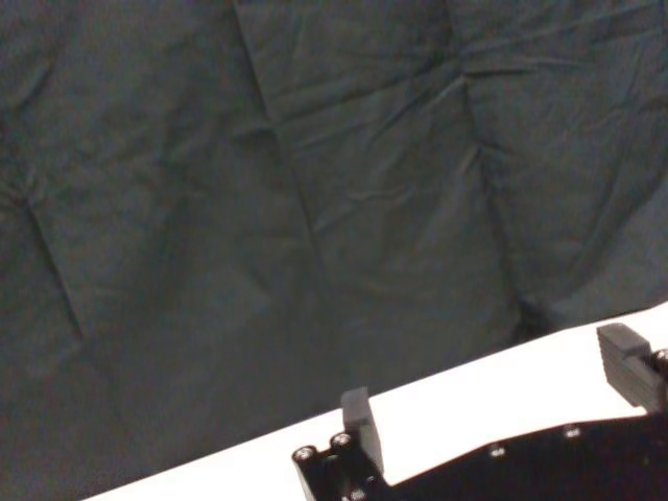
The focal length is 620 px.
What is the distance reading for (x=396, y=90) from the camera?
1.707 ft

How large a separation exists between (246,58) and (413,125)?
0.148m

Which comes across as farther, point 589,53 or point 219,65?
point 589,53

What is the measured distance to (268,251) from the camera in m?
0.525

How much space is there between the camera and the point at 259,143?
1.641 feet

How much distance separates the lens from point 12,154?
18.49 inches

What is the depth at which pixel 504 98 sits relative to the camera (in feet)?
1.784

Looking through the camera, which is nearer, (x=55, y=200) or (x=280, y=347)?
(x=55, y=200)

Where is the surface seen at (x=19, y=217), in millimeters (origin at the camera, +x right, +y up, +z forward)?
(-244, 34, 479)

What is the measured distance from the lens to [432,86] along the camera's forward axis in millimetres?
532

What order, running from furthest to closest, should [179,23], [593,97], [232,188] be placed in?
1. [593,97]
2. [232,188]
3. [179,23]

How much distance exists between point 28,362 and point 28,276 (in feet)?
0.235

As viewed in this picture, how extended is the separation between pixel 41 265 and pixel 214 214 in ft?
0.450

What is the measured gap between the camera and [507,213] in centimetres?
57.6

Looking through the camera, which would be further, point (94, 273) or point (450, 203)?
point (450, 203)

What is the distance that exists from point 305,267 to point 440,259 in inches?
4.93

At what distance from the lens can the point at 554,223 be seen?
57.3 cm

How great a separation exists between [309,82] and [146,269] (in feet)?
0.651

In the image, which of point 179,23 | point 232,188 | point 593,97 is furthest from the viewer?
point 593,97

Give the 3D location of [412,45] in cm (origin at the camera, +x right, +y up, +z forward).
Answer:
(5.8, 17.8, 51.9)

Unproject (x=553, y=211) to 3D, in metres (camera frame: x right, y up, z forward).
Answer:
(0.192, 0.046, 0.570)

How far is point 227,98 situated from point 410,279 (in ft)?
0.723

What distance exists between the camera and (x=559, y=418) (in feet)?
1.492
